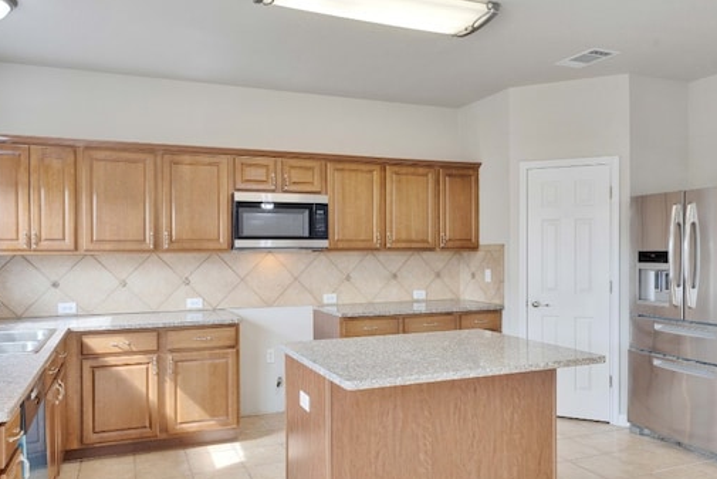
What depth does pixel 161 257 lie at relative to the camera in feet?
13.2

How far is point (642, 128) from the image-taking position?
433 cm

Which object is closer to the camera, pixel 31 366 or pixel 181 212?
pixel 31 366

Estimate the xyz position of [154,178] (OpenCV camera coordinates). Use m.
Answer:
(-1.48, -0.44, 3.72)

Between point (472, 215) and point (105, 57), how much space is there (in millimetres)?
3236

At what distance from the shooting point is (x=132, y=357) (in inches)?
133

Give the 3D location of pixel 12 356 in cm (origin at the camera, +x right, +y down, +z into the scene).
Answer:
(-162, 54, 234)

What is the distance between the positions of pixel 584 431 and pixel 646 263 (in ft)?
4.36

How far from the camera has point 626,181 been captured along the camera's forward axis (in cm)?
425

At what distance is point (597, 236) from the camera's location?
14.1 feet

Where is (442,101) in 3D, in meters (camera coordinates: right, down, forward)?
(0.76, -1.27, 4.97)

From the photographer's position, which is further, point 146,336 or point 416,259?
point 416,259

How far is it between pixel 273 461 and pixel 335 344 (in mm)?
1220

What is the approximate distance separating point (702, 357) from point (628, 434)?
83cm

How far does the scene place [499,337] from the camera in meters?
2.95

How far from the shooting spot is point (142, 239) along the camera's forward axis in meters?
3.68

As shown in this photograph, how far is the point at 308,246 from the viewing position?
164 inches

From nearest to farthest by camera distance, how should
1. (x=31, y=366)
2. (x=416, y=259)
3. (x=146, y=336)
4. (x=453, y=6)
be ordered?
1. (x=31, y=366)
2. (x=453, y=6)
3. (x=146, y=336)
4. (x=416, y=259)

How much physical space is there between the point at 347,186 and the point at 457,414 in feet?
7.88

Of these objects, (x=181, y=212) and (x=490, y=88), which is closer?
(x=181, y=212)

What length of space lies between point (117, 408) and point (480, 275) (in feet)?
10.6

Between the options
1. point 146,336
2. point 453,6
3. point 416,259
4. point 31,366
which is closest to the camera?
point 31,366

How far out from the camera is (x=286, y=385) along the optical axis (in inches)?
103
